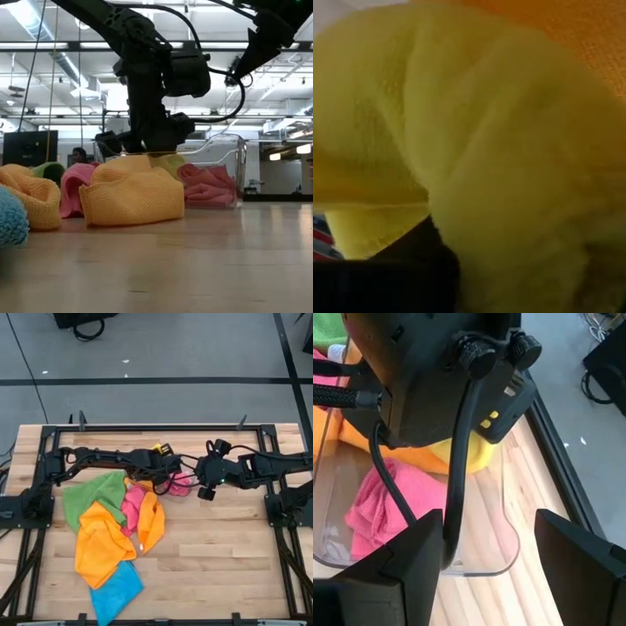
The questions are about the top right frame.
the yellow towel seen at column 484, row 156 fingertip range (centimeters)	4.8
